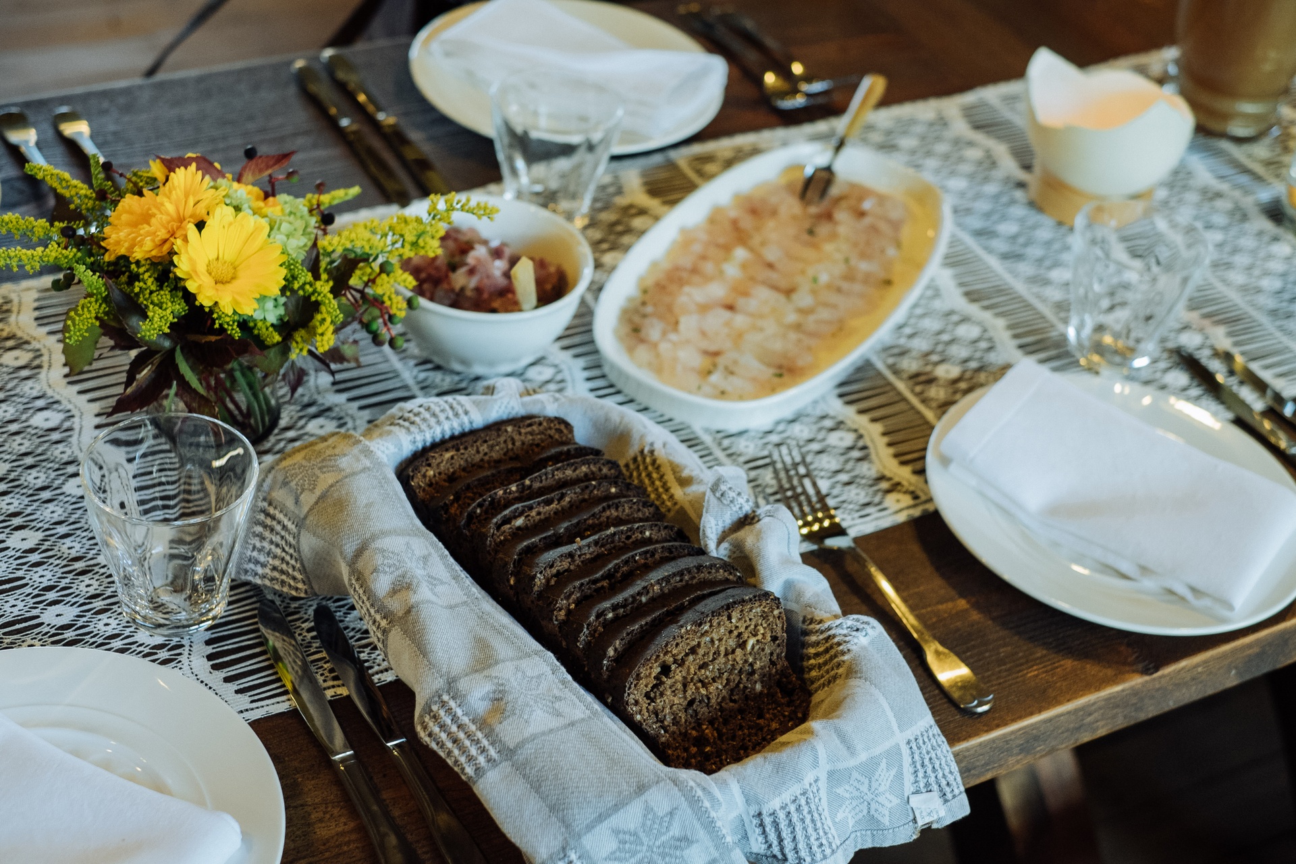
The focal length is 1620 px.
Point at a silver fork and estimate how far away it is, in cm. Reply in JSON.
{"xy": [838, 538], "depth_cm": 89.9}
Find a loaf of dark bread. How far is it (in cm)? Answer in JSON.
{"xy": [615, 587], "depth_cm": 76.7}
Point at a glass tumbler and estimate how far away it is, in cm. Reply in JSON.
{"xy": [169, 513], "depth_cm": 83.1}
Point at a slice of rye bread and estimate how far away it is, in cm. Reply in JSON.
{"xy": [712, 682], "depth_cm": 75.4}
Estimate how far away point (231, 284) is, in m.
0.77
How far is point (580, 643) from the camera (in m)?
0.74
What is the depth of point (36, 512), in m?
0.87
